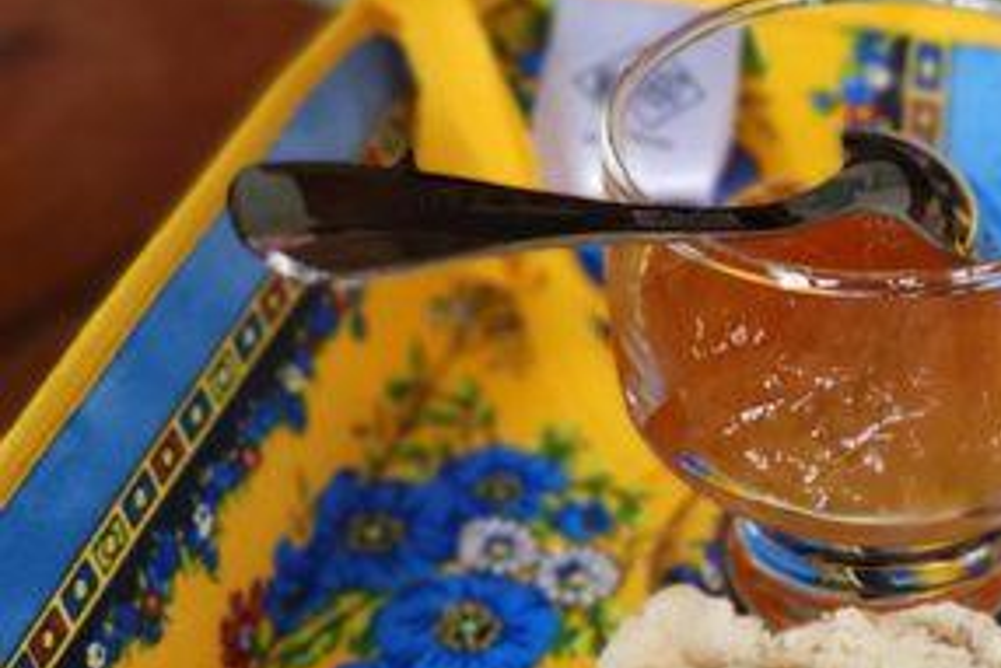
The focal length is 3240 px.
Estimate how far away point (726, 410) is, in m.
0.423
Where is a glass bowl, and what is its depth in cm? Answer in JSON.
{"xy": [869, 316], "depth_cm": 40.8}
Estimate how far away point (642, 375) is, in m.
0.433
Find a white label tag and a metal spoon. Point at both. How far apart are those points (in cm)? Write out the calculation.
White label tag: pixel (663, 106), depth ≈ 49.3 cm
Metal spoon: pixel (523, 222), depth ≈ 39.5 cm
Offset in the image plane ≈ 3.1 cm
Depth offset = 49.3 − 39.5 = 9.8 cm
Total distance = √(offset in the image plane² + depth offset²) = √(3.1² + 9.8²) = 10.3 cm
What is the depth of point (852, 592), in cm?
44.9
